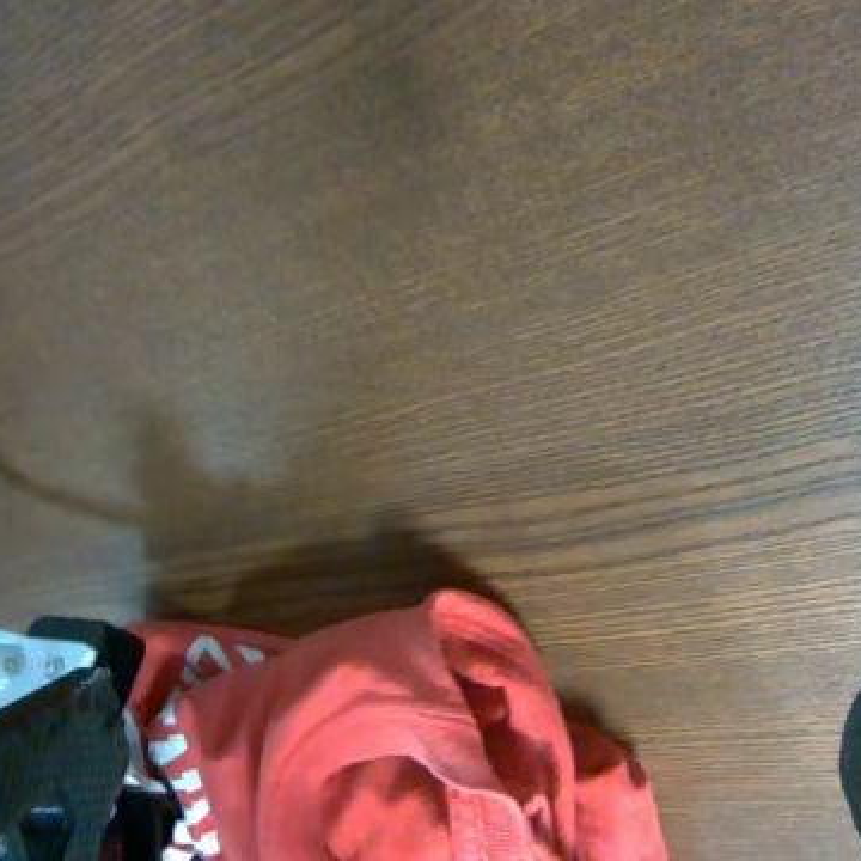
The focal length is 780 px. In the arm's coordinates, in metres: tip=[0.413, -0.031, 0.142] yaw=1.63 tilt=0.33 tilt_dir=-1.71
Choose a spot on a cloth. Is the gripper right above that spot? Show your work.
Cloth: at (364, 740)
Spot straight below the gripper: (652, 373)
Gap right in the image ≈ -0.070 m
Gap up in the image ≈ -0.108 m
Image right, in the arm's axes = (cos(yaw), sin(yaw)) = (cos(1.63), sin(1.63)) = (-0.059, 0.998)
Image up, in the arm's axes = (-sin(yaw), cos(yaw)) = (-0.998, -0.059)
Move = gap right * image right + gap up * image up = -0.070 * (-0.059, 0.998) + (-0.108) * (-0.998, -0.059) = (0.112, -0.063) m
Goal = tip + move = (0.413, -0.031) + (0.112, -0.063) = (0.525, -0.094) m
Distance to move = sqrt(0.112^2 + (-0.063)^2) = 0.129 m
Lined up (within 0.02 m)? 0.129 >= 0.02, so no
